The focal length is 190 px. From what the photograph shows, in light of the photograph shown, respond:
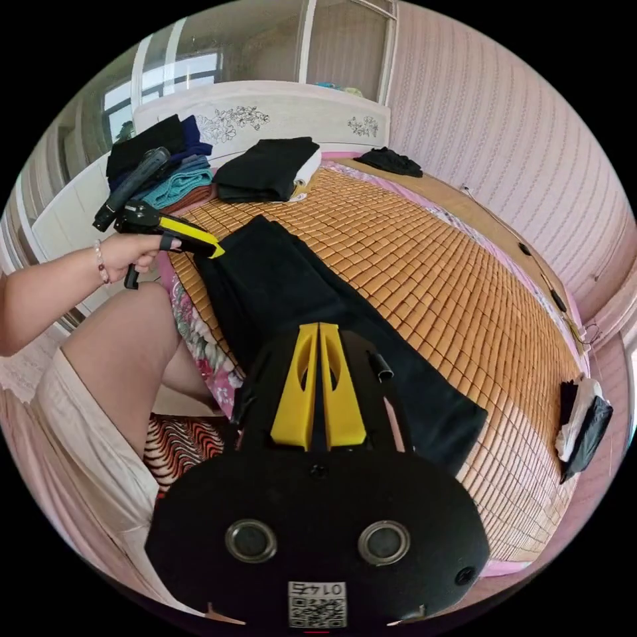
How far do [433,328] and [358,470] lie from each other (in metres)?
0.364

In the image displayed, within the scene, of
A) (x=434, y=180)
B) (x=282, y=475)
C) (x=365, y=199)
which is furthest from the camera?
(x=434, y=180)

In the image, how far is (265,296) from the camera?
30.1 centimetres

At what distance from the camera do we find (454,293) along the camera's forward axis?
405 mm

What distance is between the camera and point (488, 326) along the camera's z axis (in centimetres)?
36.1

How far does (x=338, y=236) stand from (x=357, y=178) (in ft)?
2.184

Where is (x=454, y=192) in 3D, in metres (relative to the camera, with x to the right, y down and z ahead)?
(1.079, -1.068, 1.031)

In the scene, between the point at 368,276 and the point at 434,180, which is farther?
the point at 434,180

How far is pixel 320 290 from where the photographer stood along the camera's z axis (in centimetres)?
31.8

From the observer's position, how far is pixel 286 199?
521 millimetres

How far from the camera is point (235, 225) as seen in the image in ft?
1.548

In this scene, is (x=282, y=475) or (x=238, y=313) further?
(x=238, y=313)

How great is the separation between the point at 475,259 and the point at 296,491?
79.6cm

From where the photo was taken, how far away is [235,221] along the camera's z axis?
48.3cm

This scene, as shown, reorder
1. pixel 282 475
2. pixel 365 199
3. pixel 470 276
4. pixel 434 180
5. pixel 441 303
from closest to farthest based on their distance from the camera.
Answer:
pixel 282 475 < pixel 441 303 < pixel 470 276 < pixel 365 199 < pixel 434 180

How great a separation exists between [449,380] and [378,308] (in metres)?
0.191

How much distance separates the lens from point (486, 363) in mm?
305

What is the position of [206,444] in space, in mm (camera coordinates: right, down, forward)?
(-240, 252, 301)

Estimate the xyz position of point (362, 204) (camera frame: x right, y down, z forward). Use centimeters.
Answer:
(15.8, -44.6, 59.8)

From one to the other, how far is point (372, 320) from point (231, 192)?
0.626 metres

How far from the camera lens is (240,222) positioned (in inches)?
18.92

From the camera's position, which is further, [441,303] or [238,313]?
[441,303]

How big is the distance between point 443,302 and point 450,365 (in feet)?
0.530
